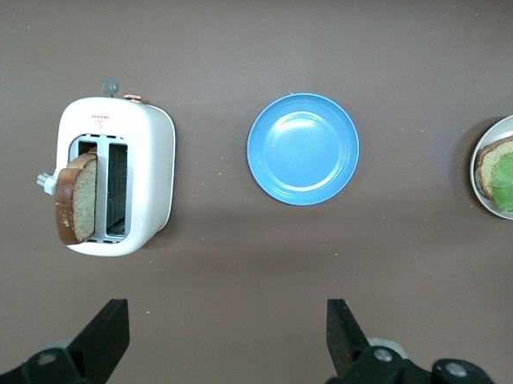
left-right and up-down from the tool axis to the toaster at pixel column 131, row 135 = Left by 15.0 centimetres, then up by 9.5 centimetres.
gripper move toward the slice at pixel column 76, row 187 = Left by 19.6 centimetres, then up by 3.1 centimetres, then forward by 23.5 centimetres.
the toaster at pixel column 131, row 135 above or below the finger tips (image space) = Above.
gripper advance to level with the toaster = 29.8 centimetres.
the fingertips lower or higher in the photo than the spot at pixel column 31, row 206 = Lower.
